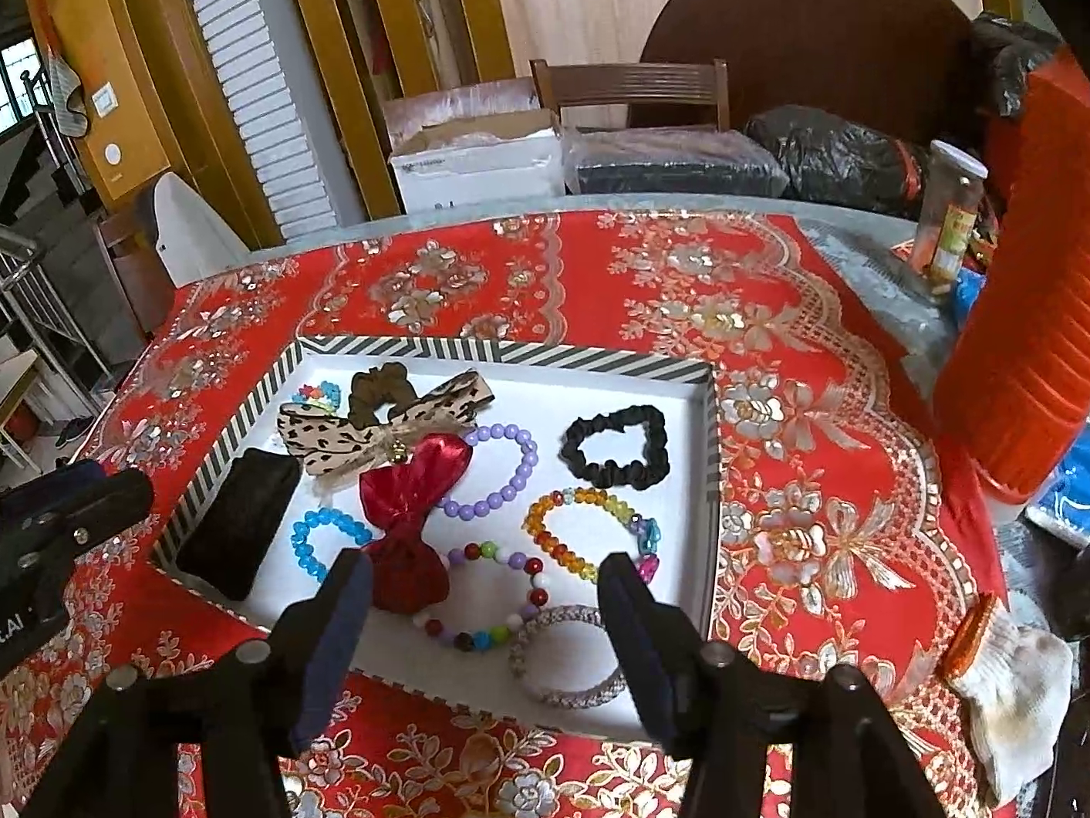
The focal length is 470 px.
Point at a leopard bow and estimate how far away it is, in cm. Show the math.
Pixel: (332, 447)
Endpoints: (288, 450), (474, 416)
Size in the image = √((474 − 288)² + (450 − 416)²) = 189 px
True size ≈ 13.2 cm
Distance from the camera = focal length × true size / size in the image = 470 × 13.2 / 189 = 32.8 cm
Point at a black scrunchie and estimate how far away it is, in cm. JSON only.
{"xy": [640, 475], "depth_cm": 26.6}
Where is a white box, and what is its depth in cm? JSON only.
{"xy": [486, 158], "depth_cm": 60.7}
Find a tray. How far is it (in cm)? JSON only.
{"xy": [546, 388], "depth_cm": 33.4}
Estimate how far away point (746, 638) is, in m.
0.20
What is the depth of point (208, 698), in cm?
6.4
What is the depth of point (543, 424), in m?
0.32
